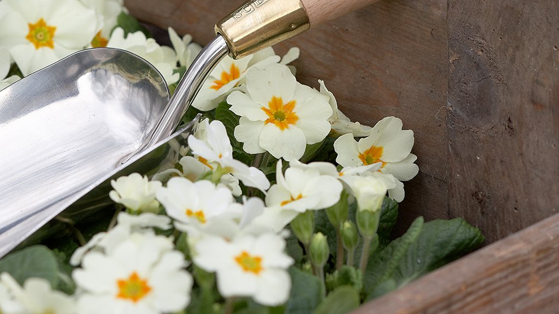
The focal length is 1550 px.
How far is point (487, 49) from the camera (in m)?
0.585
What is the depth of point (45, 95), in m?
0.638
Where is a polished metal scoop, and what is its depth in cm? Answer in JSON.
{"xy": [130, 102], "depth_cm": 64.0}
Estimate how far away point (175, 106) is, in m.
0.625
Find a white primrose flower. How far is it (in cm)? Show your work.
Position in the image: (132, 287)
Edge pixels: (79, 313), (185, 262)
Span in pixels = √((185 - 79)² + (313 - 262)²) = 118 px
Physical span ≈ 3.8 cm
Distance = focal length · physical span / span in pixels = 1550 · 3.8 / 118 = 49.9 cm
